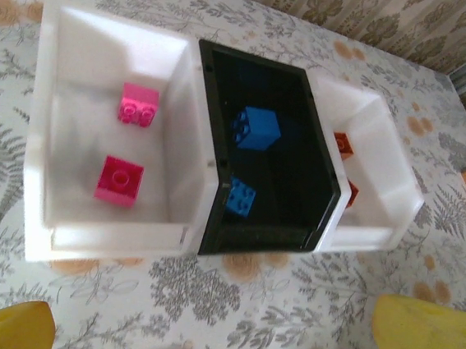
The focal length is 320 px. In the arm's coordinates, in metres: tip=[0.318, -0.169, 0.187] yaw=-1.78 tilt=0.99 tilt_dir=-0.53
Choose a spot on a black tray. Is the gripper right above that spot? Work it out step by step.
Black tray: pixel (302, 165)
Going straight down, the gripper lands at: (109, 341)
Gap right in the picture ≈ 0.152 m
Gap up in the picture ≈ 0.154 m
Picture right, in the arm's axes = (cos(yaw), sin(yaw)) = (cos(-1.78), sin(-1.78)) = (-0.208, -0.978)
Picture up, in the arm's axes = (-sin(yaw), cos(yaw)) = (0.978, -0.208)
Move = gap right · picture right + gap up · picture up = 0.152 · (-0.208, -0.978) + 0.154 · (0.978, -0.208) = (0.119, -0.181) m
Goal = tip + move = (0.318, -0.169) + (0.119, -0.181) = (0.437, -0.350) m
Length of the move = √(0.119² + (-0.181)²) = 0.217 m
Lined up (within 0.02 m)? 0.217 ≥ 0.02, so no
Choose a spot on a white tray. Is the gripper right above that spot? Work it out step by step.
White tray: pixel (401, 190)
Going straight down, the gripper lands at: (109, 341)
Gap right in the picture ≈ 0.272 m
Gap up in the picture ≈ 0.146 m
Picture right, in the arm's axes = (cos(yaw), sin(yaw)) = (cos(-1.78), sin(-1.78)) = (-0.208, -0.978)
Picture up, in the arm's axes = (-sin(yaw), cos(yaw)) = (0.978, -0.208)
Move = gap right · picture right + gap up · picture up = 0.272 · (-0.208, -0.978) + 0.146 · (0.978, -0.208) = (0.086, -0.296) m
Goal = tip + move = (0.318, -0.169) + (0.086, -0.296) = (0.404, -0.465) m
Length of the move = √(0.086² + (-0.296)²) = 0.308 m
Lined up (within 0.02 m)? 0.308 ≥ 0.02, so no
